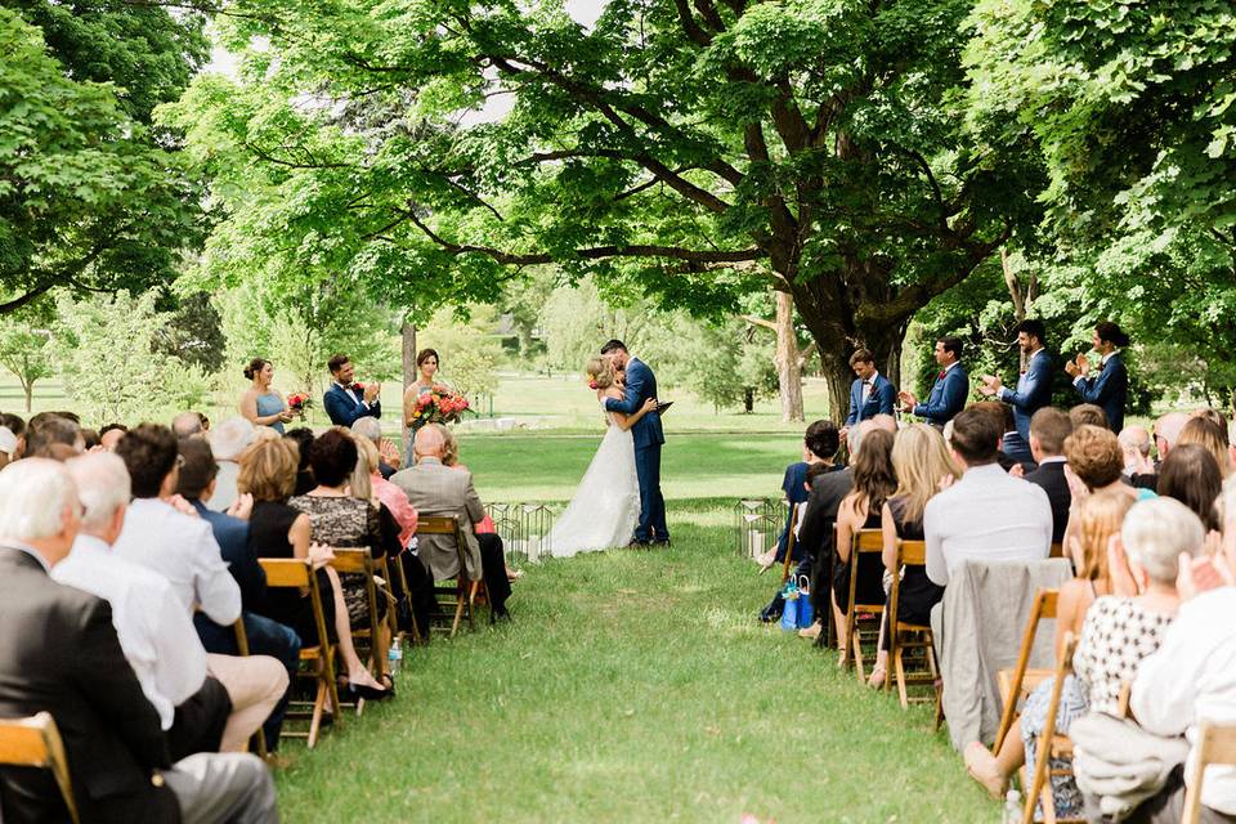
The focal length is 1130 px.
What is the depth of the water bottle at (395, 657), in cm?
730.1
